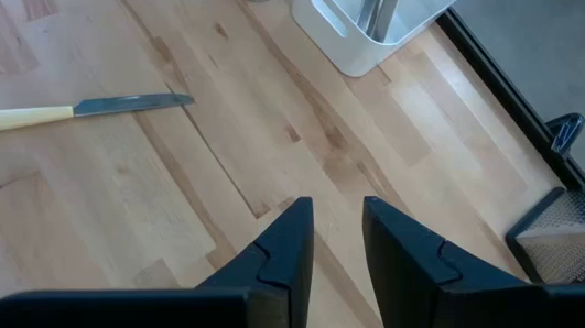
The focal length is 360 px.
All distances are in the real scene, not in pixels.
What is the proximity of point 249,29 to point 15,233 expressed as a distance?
11.62 inches

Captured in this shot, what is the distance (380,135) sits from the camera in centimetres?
41.0

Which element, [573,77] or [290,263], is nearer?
[290,263]

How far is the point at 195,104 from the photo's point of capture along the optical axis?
369 mm

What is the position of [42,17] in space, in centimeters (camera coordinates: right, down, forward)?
(-24.6, -14.5, 35.9)

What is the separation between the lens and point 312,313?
1.103ft

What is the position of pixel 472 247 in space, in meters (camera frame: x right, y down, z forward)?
(0.203, 0.094, 0.395)

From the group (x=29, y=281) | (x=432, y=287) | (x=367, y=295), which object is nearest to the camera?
(x=432, y=287)

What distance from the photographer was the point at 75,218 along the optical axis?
1.033 ft

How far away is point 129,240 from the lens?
32.0 centimetres

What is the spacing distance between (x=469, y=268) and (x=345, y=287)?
30.4 cm

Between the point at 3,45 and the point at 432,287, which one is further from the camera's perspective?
the point at 3,45

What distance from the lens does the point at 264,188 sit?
36.0 cm

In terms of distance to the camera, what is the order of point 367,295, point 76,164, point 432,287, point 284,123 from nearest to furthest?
point 432,287 < point 76,164 < point 367,295 < point 284,123

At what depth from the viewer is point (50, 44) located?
0.353 m

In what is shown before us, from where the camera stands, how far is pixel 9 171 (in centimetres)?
31.4

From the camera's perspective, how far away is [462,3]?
177.1 centimetres

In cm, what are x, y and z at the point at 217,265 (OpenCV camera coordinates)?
(-6.7, 9.2, 33.0)

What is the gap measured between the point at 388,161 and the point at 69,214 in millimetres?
314

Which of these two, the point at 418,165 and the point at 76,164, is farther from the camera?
the point at 418,165

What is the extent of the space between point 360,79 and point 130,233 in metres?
0.295

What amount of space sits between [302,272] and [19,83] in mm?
377

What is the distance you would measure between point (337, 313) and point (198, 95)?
0.839 feet
